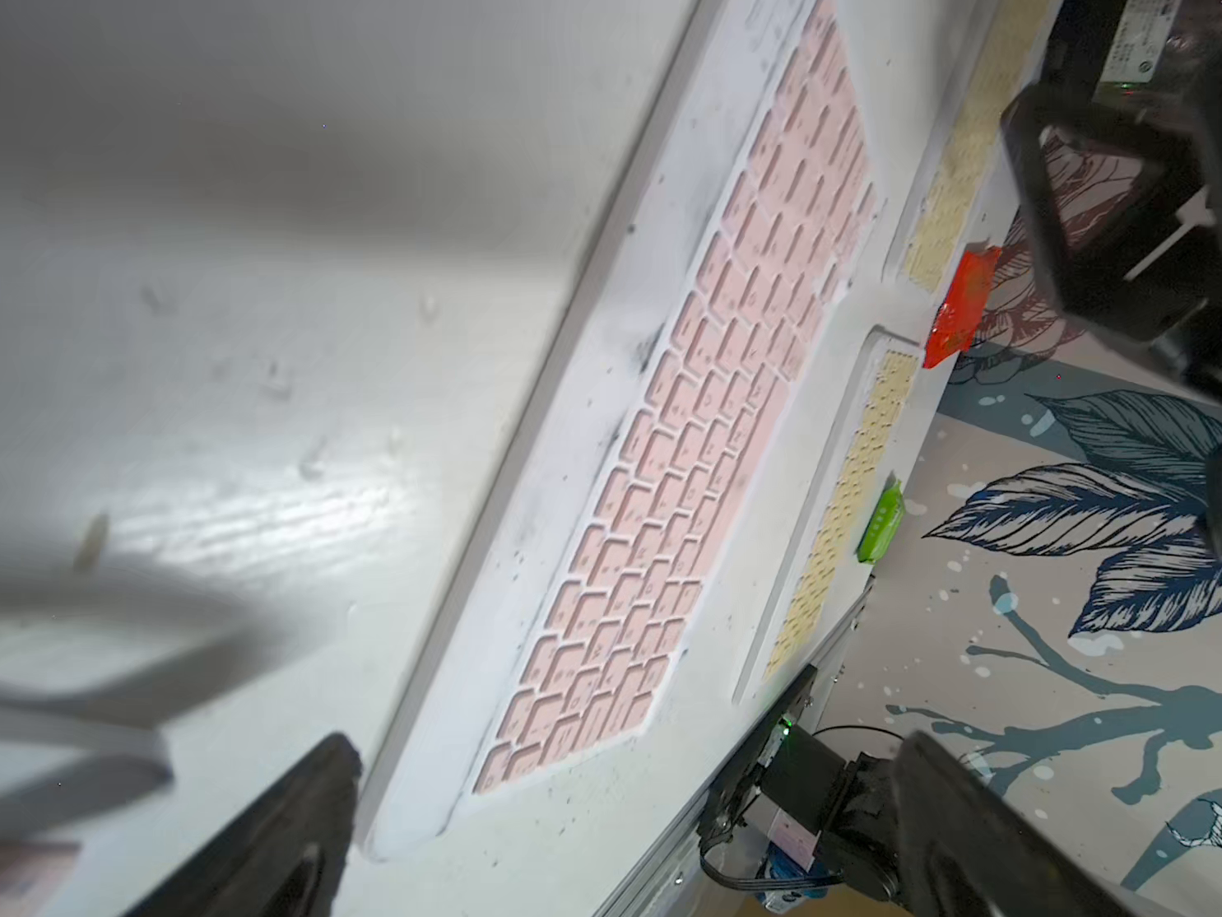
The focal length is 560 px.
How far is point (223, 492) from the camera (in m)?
0.08
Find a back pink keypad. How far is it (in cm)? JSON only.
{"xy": [672, 486], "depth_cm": 18.9}
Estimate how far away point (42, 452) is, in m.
0.07
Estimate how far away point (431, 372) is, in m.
0.10
